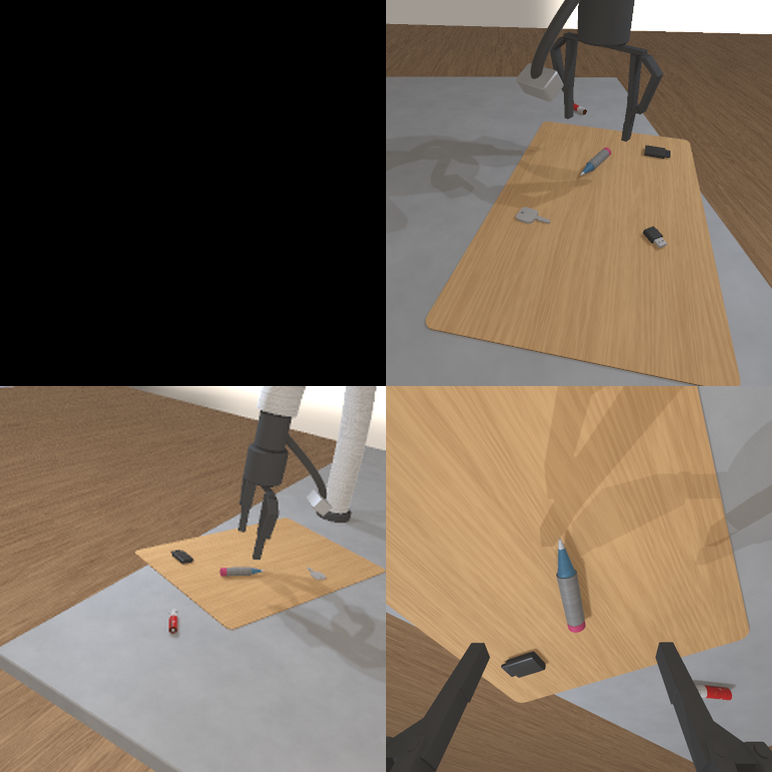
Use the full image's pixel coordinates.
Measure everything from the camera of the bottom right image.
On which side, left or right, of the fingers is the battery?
right
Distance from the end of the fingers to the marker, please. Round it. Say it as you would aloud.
six centimetres
